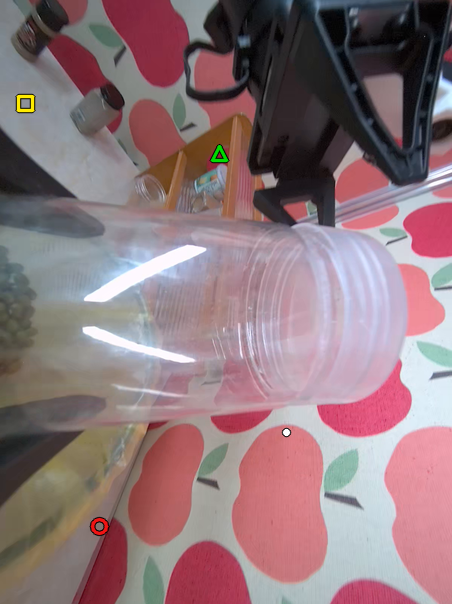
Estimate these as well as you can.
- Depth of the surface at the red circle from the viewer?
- approximately 40.8 cm
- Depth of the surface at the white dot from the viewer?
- approximately 41.5 cm
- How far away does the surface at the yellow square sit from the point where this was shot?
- approximately 49.3 cm
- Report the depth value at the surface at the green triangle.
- approximately 58.4 cm
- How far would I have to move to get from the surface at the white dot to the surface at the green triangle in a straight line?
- approximately 58.7 cm
